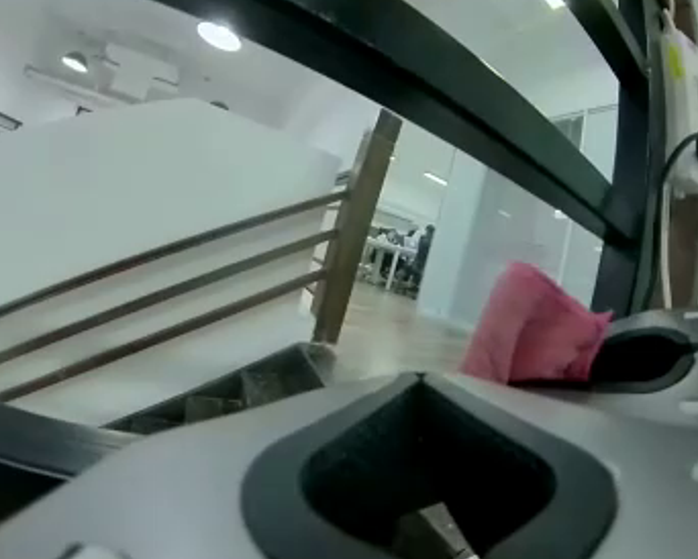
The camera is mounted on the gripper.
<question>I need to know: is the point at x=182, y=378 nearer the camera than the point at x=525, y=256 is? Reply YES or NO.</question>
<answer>YES</answer>
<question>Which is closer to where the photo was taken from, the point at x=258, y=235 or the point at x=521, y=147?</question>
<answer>point at x=521, y=147</answer>
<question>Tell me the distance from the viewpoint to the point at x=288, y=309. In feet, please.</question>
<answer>4.7</answer>
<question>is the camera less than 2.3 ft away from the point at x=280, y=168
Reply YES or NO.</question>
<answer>NO</answer>
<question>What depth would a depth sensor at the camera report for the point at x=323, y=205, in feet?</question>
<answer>4.6</answer>
